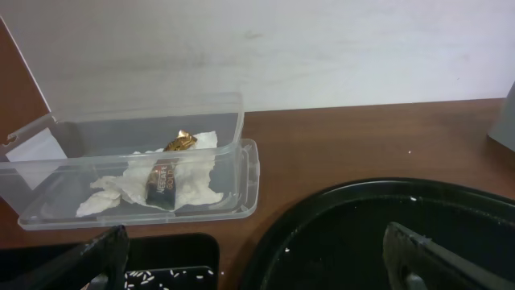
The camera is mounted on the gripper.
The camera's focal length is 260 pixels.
Please say if the shallow black tray at 169,258 is on the left or right of the tool. Answer: left
Along the line the hand is pointing, how far ahead of the fingertips does the shallow black tray at 169,258 lie? A rough figure will do. Answer: ~120 mm
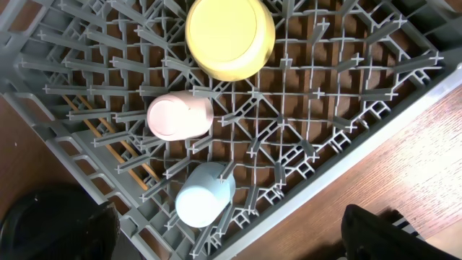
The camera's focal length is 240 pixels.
Please say if the rack at 325,123 is on the left or right of the tool. Answer: right
Along the line the hand is pointing, how far ahead of the fingertips does the rack at 325,123 lie? A rough figure will do. Answer: ~254 mm
